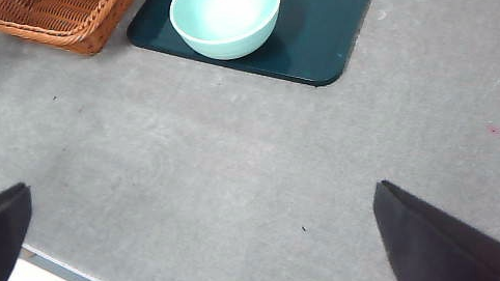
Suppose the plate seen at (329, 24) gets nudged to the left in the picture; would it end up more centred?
yes
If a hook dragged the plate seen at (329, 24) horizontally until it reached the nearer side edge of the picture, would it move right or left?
right
